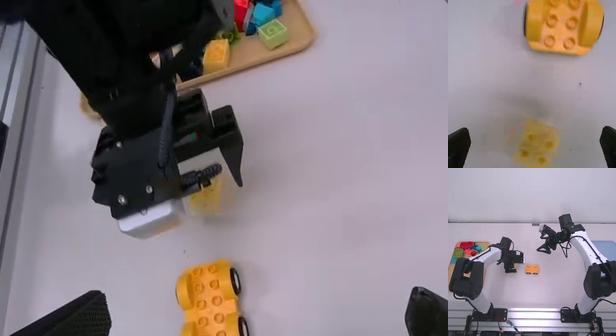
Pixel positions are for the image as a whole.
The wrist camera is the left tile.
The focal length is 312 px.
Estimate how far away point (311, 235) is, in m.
0.331
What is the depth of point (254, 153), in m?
0.393
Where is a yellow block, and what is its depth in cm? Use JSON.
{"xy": [217, 57], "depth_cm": 45.1}
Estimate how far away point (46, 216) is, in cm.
41.3
